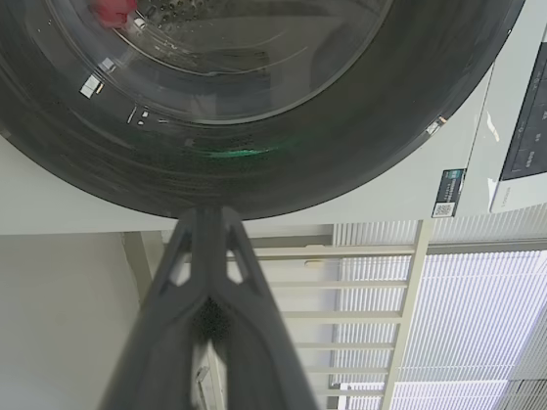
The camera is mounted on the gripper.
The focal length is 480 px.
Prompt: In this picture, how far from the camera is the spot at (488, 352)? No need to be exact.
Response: 218 cm

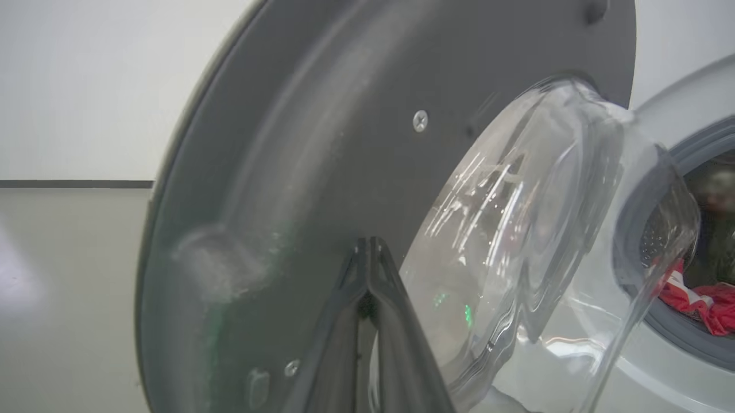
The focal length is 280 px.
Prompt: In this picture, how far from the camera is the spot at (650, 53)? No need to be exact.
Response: 29 cm

